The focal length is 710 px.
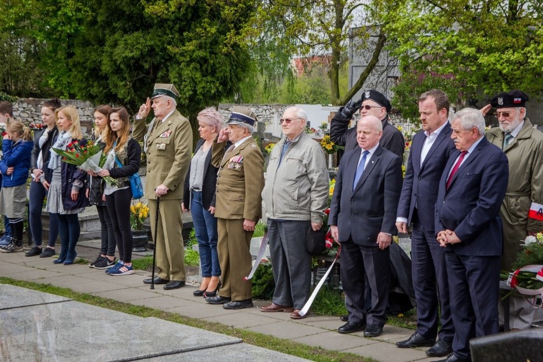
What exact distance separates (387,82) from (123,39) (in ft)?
38.2

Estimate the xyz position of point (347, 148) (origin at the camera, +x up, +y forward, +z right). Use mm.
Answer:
(318, 6852, 732)

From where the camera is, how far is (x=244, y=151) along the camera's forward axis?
23.6ft

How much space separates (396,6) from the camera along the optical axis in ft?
72.2

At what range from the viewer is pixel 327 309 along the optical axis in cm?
696

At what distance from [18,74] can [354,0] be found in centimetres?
1992

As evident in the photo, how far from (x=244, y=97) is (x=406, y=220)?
3298 cm

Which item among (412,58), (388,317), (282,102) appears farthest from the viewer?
(282,102)

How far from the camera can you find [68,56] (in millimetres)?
35188

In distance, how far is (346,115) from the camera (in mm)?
7012

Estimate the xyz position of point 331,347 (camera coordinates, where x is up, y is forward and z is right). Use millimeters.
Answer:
(-1326, 5625, 479)

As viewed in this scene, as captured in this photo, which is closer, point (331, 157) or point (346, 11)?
point (331, 157)

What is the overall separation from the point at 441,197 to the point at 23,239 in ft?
26.5

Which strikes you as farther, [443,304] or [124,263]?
[124,263]

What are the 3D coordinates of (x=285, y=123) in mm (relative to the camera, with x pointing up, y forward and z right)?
(550, 6820, 138)

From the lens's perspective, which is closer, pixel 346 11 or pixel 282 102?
pixel 346 11

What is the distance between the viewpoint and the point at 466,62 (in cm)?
2105

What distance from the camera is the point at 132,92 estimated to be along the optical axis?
959 inches

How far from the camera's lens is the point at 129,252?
889 cm

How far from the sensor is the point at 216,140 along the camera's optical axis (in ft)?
25.2

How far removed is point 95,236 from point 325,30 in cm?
1429

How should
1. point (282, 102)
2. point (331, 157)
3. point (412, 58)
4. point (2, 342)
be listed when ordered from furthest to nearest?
point (282, 102) > point (412, 58) > point (331, 157) > point (2, 342)

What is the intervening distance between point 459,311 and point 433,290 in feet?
1.73
